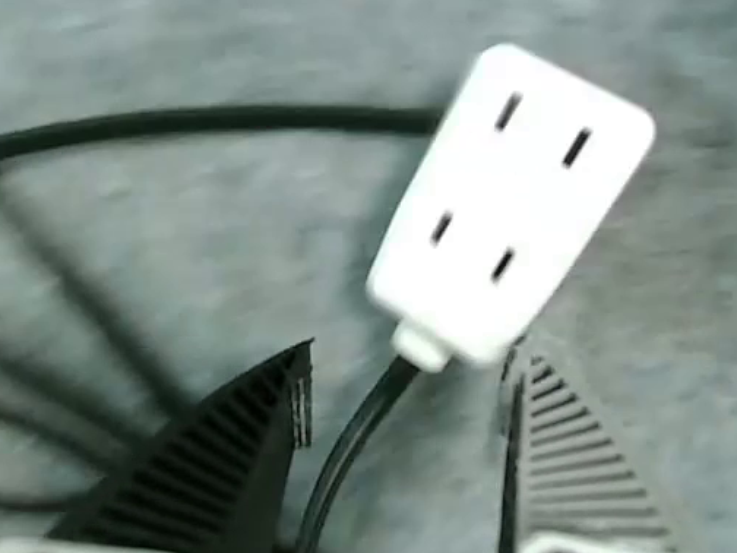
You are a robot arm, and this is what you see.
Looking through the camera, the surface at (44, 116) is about 13.0 centimetres away.
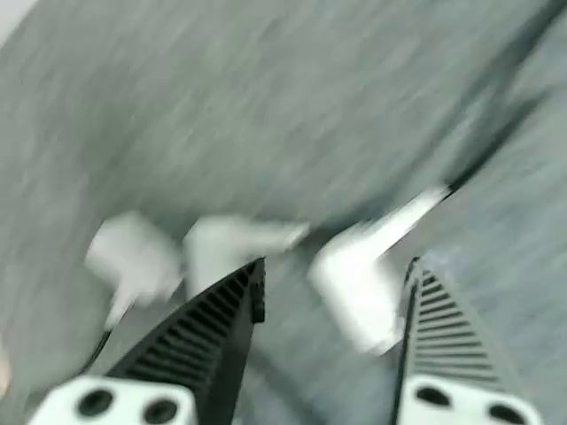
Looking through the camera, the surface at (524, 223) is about 18.0 centimetres away.
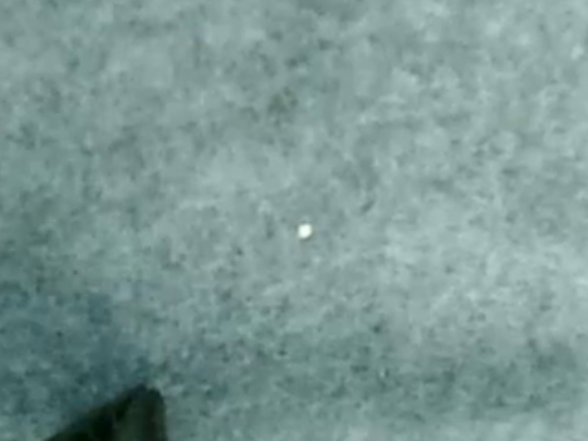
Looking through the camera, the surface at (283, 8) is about 11.3 centimetres away.
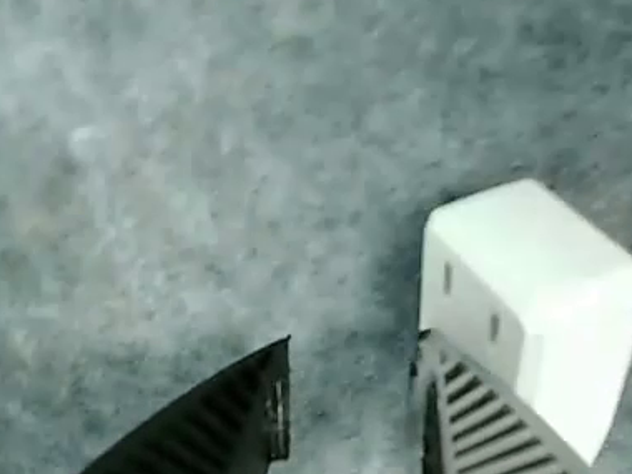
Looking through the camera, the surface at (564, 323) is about 10.1 centimetres away.
